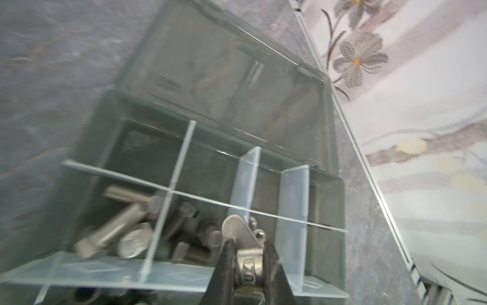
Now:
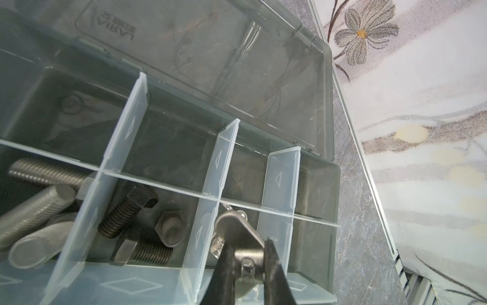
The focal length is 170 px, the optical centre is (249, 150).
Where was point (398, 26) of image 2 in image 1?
[387, 54]
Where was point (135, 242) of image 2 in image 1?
[187, 244]
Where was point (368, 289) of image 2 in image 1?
[383, 295]
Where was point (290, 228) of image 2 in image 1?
[304, 235]
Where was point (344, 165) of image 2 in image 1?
[350, 178]
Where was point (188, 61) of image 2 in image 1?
[215, 101]
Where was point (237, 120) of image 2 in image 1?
[258, 148]
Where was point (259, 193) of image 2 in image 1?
[275, 204]
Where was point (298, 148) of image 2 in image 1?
[307, 166]
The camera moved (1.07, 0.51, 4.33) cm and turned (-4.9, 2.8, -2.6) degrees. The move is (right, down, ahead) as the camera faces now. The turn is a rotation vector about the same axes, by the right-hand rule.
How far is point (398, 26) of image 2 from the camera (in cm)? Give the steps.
In image 1: (387, 54)
Lens distortion: small, but non-square pixels can throw off triangulation
Depth by eye ≈ 29.2 cm
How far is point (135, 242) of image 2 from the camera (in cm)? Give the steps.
In image 1: (187, 244)
Lens distortion: small, but non-square pixels can throw off triangulation
Depth by eye ≈ 12.1 cm
